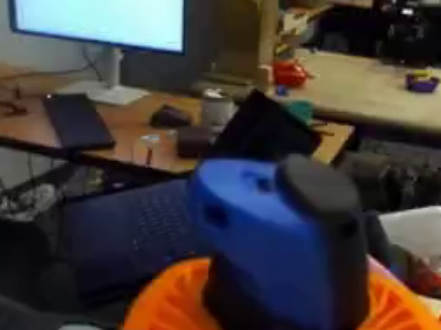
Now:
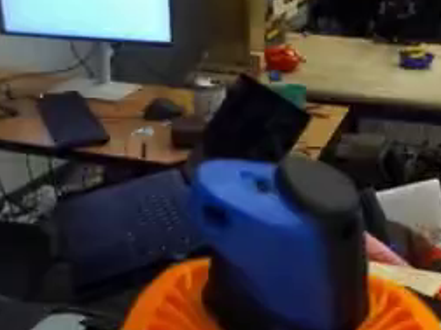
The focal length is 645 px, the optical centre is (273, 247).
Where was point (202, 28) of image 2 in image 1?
[213, 39]
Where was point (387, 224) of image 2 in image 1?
[388, 247]
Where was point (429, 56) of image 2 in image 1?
[435, 81]
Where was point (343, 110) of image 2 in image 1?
[348, 130]
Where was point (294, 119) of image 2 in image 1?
[299, 136]
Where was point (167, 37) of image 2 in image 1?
[178, 45]
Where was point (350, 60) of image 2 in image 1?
[357, 79]
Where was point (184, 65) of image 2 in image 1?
[192, 74]
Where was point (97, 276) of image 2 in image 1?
[99, 282]
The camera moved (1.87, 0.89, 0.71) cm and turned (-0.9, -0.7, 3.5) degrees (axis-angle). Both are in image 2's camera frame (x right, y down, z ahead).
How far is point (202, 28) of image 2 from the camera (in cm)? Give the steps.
Same point in image 1: (213, 39)
Lens distortion: small
With the camera's turn undone = (213, 39) rotated by (0.9, 0.7, -3.5) degrees = (208, 32)
Disparity in x = 208 - 202 = 6 px, too small to triangulate
Depth: about 221.0 cm
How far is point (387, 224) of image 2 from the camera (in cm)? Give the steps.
Same point in image 1: (388, 247)
Lens distortion: small
With the camera's turn undone = (388, 247) rotated by (0.9, 0.7, -3.5) degrees = (396, 230)
Disparity in x = 396 - 387 = 9 px, too small to triangulate
Depth: about 115.2 cm
